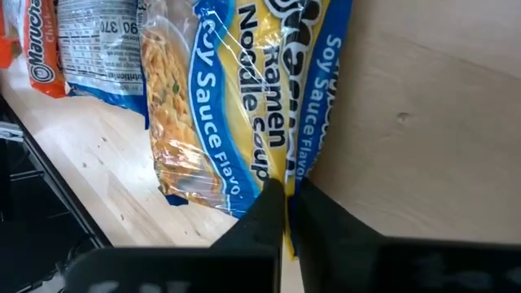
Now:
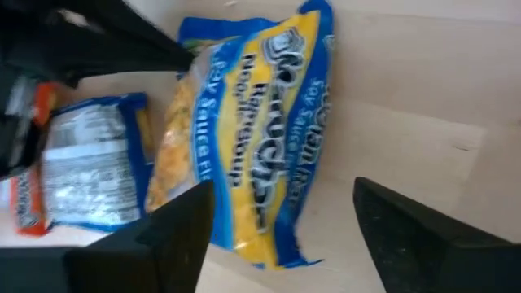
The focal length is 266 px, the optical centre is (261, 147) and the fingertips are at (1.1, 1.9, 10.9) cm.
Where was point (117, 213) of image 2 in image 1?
[117, 79]
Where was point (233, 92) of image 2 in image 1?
out of view
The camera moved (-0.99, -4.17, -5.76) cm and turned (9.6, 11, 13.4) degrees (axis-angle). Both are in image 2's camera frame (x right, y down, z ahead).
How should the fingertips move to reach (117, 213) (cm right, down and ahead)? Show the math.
In image 1: (117, 79)
Lens distortion: small
With the camera's turn undone = (117, 79) rotated by (-9.6, -11, -13.4) degrees = (38, 164)
Parallax in x = 38 - 117 = -79 px
Pixels from centre = 38 - 261 = -223 px
Depth = (focal length · move right - pixels from centre · move ahead) / parallax = (266 · (-0.99) - (-223) · (-5.76)) / (-79) = (-263.34 - 1284.48) / (-79) = -1547.82 / (-79) = 19.6 cm
Right of the camera ≈ -10.8 cm
Down from the camera ≈ 4.9 cm
From the fingertips = (right, down, depth) - fingertips = (-10.8, 4.9, 19.6) - (1.1, 1.9, 10.9) = (-11.9, 3.0, 8.7) cm
Would the fingertips close on that exact spot? no
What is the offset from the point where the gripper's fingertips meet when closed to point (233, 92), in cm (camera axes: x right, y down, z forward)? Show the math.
In image 1: out of view, so can't triangulate
Depth by eye ≈ 14.4 cm
Right of the camera = (x - centre x) · depth / focal length = (233 - 261) · 14.4 / 266 = -1.5 cm
Down from the camera = (y - centre y) · depth / focal length = (92 - 147) · 14.4 / 266 = -3.0 cm
From the fingertips = (right, down, depth) - fingertips = (-1.5, -3.0, 14.4) - (1.1, 1.9, 10.9) = (-2.6, -4.9, 3.5) cm
Would the fingertips close on that exact spot? no
